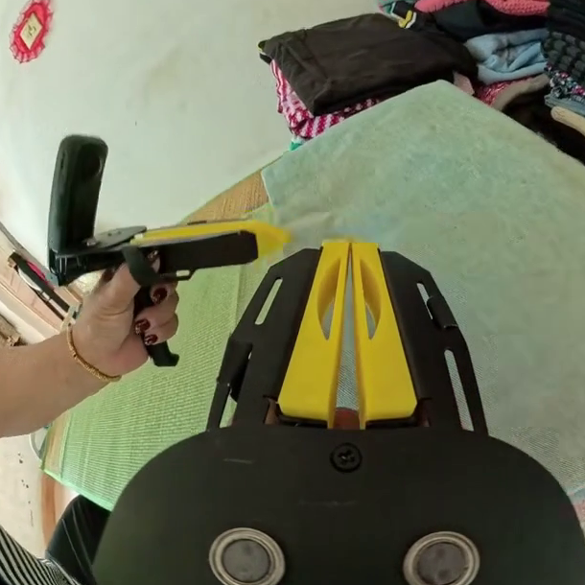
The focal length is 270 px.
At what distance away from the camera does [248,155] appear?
3.008ft

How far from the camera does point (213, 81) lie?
668 millimetres

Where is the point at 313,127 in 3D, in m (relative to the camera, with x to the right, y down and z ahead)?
(0.023, -0.247, 0.356)

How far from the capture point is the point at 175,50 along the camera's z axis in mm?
561

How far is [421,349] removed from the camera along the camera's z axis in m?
0.07

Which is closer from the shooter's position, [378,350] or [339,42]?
[378,350]

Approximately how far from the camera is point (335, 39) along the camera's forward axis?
366mm

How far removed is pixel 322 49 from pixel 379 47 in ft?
0.36

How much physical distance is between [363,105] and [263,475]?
0.42 m

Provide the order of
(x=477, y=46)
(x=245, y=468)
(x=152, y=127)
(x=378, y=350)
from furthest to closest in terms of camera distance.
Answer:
(x=152, y=127), (x=477, y=46), (x=378, y=350), (x=245, y=468)

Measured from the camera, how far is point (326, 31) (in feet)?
1.28

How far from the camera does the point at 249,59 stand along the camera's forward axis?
2.011 feet

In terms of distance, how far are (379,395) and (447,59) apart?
502 mm

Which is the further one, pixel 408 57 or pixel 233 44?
pixel 233 44

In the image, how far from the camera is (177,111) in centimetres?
74.1

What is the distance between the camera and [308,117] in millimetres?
340

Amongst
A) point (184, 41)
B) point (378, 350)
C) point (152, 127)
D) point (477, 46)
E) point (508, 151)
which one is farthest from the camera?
point (152, 127)

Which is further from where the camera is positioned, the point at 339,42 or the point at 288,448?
the point at 339,42

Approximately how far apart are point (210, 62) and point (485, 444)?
95.8cm

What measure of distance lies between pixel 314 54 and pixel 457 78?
266 millimetres

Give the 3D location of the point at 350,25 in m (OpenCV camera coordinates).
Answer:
(0.093, -0.556, 0.376)

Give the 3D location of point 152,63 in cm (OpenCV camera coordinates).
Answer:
(-47.4, -65.9, 58.6)

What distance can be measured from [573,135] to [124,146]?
126.2 cm
